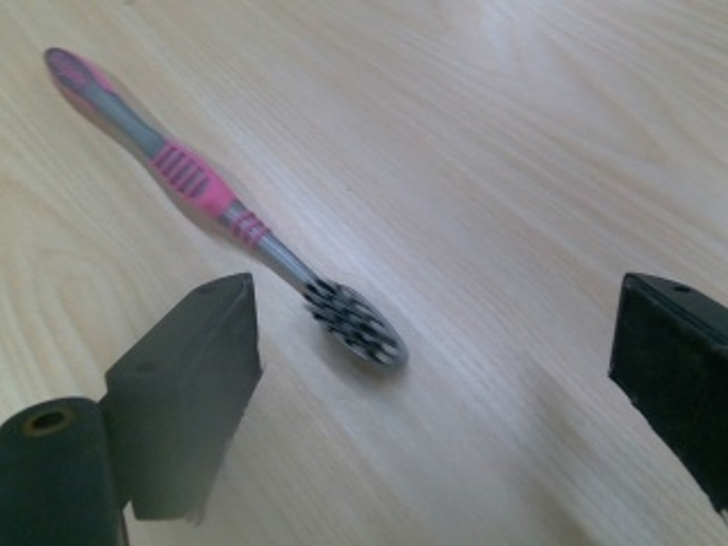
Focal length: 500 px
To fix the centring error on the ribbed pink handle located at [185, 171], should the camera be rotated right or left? left
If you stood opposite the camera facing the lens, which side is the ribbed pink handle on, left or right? right
